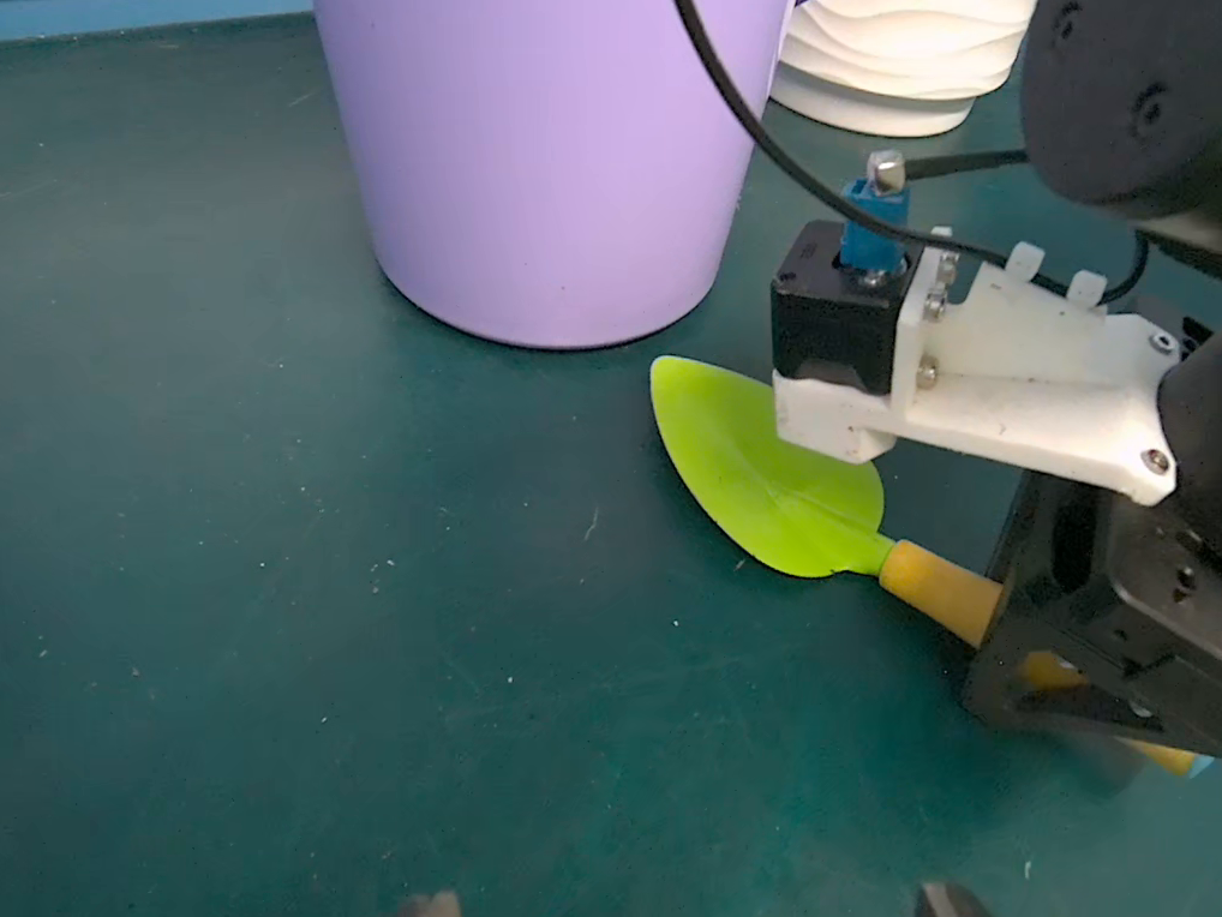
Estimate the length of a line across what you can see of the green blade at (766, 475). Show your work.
True size ≈ 9.6 cm
Edges: (650, 386), (882, 564)
Apparent size = √((882 − 650)² + (564 − 386)²) = 292 px
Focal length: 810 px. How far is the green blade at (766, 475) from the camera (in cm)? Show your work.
Depth = focal length × true size ÷ apparent size = 810 × 9.6 ÷ 292 = 26.6 cm
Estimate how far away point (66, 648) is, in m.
0.212
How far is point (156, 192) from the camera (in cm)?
34.6
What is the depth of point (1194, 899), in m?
0.211
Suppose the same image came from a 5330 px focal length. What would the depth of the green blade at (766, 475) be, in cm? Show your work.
Depth = focal length × true size ÷ apparent size = 5330 × 9.6 ÷ 292 = 175.2 cm
